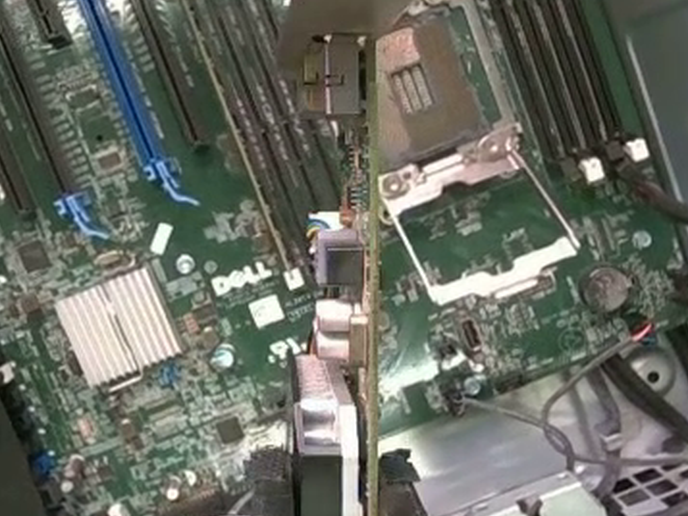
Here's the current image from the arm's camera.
lens-to-processor socket at pixel (428, 93) distance ... 0.33 meters.
nearest to cam (pixel (166, 509)|pixel (266, 491)) ... Pixel (266, 491).
distance camera to pixel (440, 97) ... 0.33 meters.
camera depth of pixel (68, 416) ... 0.34 meters.
est. distance the processor socket at pixel (428, 93) to pixel (636, 422) ... 0.19 meters.
pixel (166, 509) → pixel (660, 493) length ... 0.22 meters.
pixel (636, 422) range from camera ... 0.38 meters.
3D dist pixel (266, 491) to pixel (79, 345) ... 0.21 meters.
